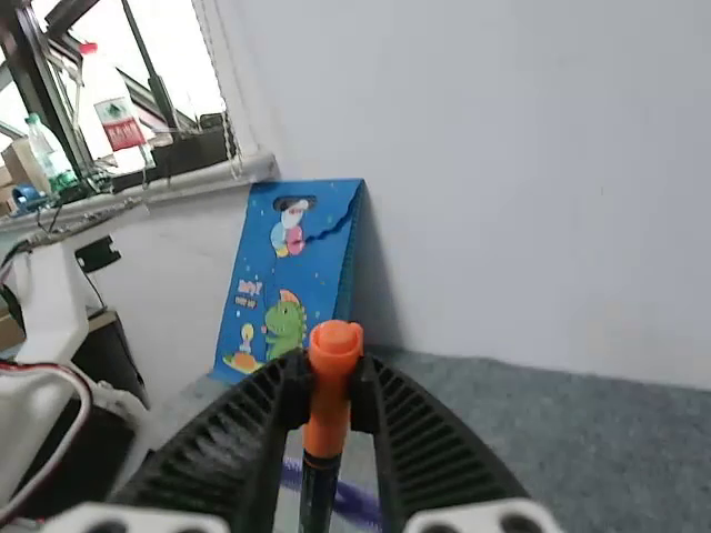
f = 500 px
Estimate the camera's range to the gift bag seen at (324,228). 55.9 cm
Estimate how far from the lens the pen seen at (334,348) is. 12.2 cm
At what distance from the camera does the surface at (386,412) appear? 10.8 cm
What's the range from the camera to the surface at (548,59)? 39.7 cm
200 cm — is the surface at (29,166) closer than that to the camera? Yes
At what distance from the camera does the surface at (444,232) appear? 51.4 cm
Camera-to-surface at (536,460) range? 39.3 cm
